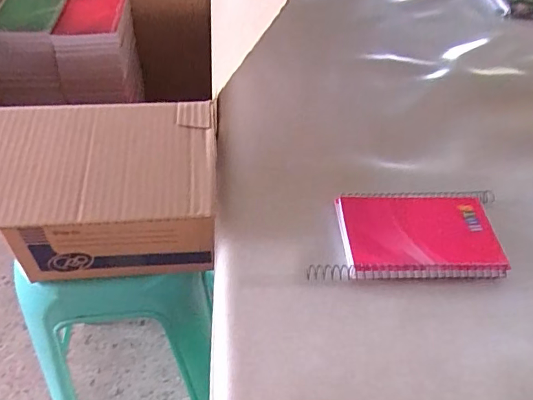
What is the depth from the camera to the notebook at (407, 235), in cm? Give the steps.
Edge pixels: (305, 271), (510, 267)
Real size across the view ≈ 17.8 cm
Apparent size = √((510 - 305)² + (271 - 267)²) = 205 px
Focal length ≈ 470 px
Depth = focal length · real size / apparent size = 470 · 17.8 / 205 = 40.8 cm
